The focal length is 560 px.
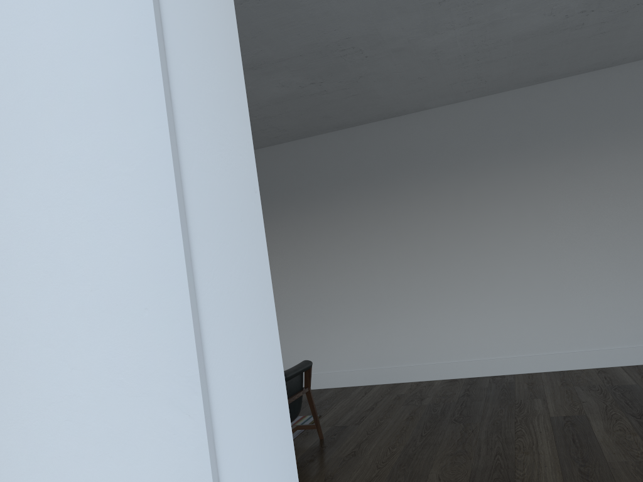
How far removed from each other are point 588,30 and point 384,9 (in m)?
2.14

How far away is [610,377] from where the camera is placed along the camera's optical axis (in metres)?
5.57

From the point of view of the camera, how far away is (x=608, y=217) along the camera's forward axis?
239 inches

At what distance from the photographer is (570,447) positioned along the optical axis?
380 centimetres

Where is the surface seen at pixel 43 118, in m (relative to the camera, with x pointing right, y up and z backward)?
(-0.80, 0.35, -1.60)

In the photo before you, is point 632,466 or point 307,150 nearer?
point 632,466

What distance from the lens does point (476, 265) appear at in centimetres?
651

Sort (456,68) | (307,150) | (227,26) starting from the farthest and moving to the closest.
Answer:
(307,150) > (456,68) > (227,26)

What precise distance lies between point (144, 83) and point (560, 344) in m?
5.86

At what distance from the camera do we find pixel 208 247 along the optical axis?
3.62ft

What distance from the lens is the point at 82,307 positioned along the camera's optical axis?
1544 millimetres

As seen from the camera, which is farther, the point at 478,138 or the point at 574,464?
the point at 478,138

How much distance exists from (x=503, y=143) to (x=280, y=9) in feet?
11.8

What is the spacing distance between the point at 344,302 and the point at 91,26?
572 centimetres

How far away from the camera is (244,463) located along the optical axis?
3.62ft

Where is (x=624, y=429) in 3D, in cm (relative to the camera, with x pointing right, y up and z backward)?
(218, -136, -400)

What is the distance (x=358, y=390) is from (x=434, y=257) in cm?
183

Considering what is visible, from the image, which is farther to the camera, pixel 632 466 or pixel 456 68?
pixel 456 68

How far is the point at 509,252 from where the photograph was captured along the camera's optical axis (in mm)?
6390

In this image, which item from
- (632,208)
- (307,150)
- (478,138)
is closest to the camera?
(632,208)

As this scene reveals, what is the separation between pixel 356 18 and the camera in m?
4.07

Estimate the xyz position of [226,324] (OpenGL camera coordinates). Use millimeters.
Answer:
(-191, -168, -1123)

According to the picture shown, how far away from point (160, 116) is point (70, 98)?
1.01ft
